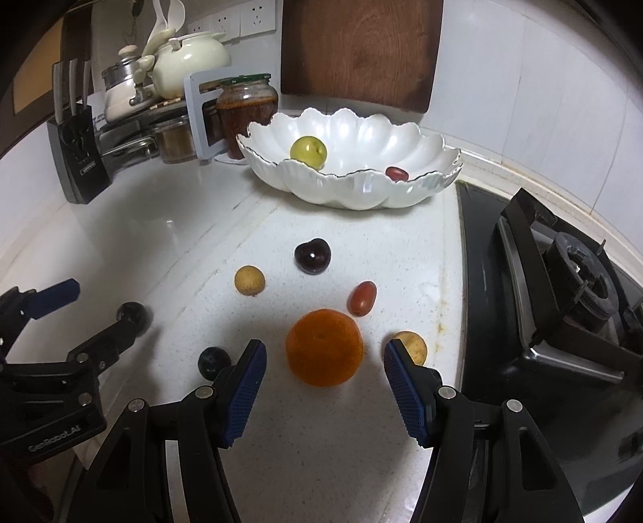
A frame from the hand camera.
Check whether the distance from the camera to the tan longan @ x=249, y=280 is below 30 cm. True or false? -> True
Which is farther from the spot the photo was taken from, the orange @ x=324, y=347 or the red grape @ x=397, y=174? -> The red grape
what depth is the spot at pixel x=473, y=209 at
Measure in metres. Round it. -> 0.28 m
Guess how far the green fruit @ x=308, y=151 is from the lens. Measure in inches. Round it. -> 11 in
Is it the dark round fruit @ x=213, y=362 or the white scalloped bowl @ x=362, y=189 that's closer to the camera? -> The dark round fruit
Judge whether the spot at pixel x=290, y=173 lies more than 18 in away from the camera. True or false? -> False
